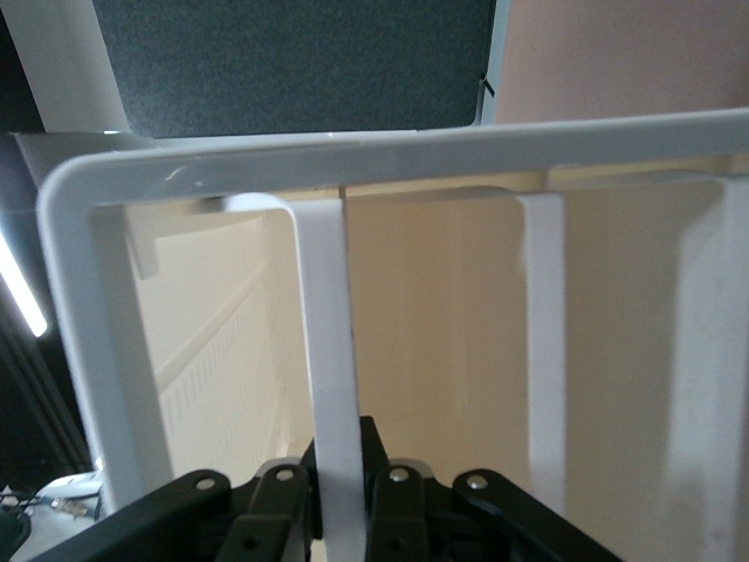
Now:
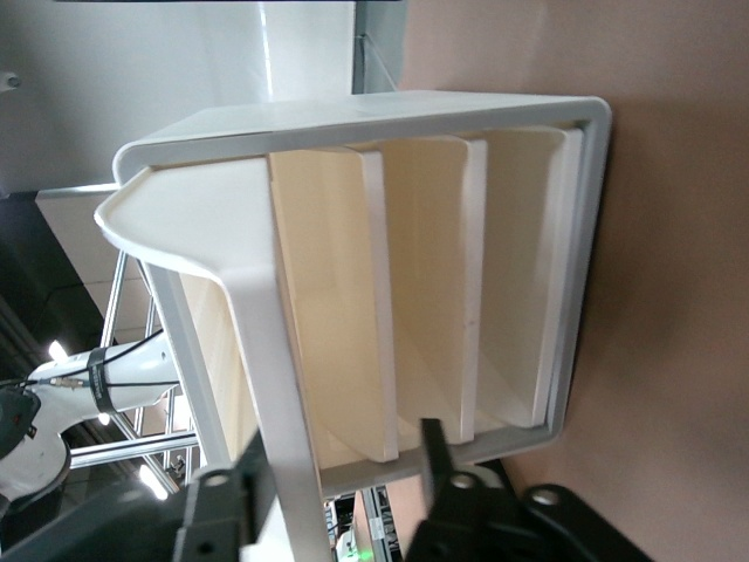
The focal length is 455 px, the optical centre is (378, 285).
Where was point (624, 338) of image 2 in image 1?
out of view
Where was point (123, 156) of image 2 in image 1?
[61, 184]
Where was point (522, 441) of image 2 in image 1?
out of view
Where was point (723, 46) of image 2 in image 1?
out of view
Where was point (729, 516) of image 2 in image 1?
out of view
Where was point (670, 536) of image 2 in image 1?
out of view
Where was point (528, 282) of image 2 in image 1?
out of view
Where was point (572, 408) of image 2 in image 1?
out of view
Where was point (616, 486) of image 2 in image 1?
out of view
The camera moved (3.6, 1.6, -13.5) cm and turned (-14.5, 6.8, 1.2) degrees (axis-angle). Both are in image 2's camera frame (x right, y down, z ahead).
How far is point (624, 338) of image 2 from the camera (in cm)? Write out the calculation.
In image 1: out of view, so can't triangulate
Depth by eye ≈ 30.7 cm
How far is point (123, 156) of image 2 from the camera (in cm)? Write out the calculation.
In image 1: (61, 184)
Lens distortion: small
Corrected for the turn = (61, 184) rotated by (14.5, -6.8, -1.2) degrees = (-70, 43)
Disparity in x = -70 - 123 = -193 px
Pixels from centre = -70 - 378 = -448 px
Depth = (focal length · move right - pixels from centre · move ahead) / disparity = (455 · 3.6 - (-448) · (-13.5)) / (-193) = (1638 - 6048) / (-193) = -4410 / (-193) = 22.8 cm
